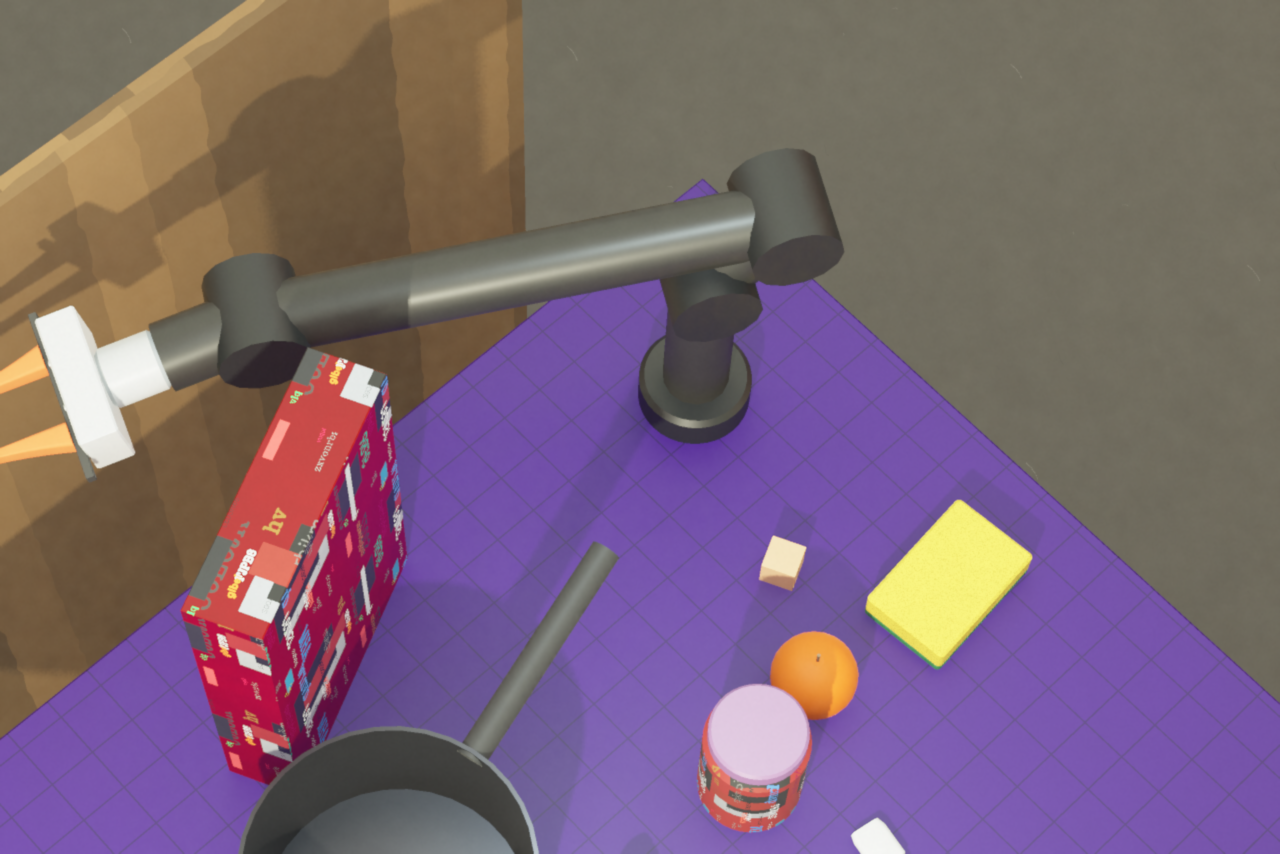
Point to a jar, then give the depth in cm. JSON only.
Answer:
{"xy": [753, 758], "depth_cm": 187.1}

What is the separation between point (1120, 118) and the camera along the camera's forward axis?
10.122 feet

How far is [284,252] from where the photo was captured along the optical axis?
2.290m

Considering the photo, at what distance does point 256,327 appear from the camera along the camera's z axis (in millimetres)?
1881

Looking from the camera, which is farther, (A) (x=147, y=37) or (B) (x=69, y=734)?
(A) (x=147, y=37)

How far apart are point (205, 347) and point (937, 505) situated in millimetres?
568

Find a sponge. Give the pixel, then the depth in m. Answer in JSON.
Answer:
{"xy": [948, 584], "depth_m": 2.023}

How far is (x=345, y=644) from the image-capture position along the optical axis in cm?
193.8

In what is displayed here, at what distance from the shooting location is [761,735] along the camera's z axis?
1.878 meters

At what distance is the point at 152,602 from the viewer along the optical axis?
258.8 centimetres

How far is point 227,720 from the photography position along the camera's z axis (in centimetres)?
187.0

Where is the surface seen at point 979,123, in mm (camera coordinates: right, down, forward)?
(379, -338, 3077)

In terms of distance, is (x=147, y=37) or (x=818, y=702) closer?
(x=818, y=702)

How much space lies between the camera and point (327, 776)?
75.08 inches

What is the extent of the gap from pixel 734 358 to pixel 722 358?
0.230 ft

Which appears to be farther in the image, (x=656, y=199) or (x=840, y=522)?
(x=656, y=199)

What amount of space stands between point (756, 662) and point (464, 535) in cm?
23.8

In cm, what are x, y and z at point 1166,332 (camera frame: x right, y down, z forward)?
(56.6, -10.1, 296.3)

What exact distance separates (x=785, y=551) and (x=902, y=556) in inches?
3.69
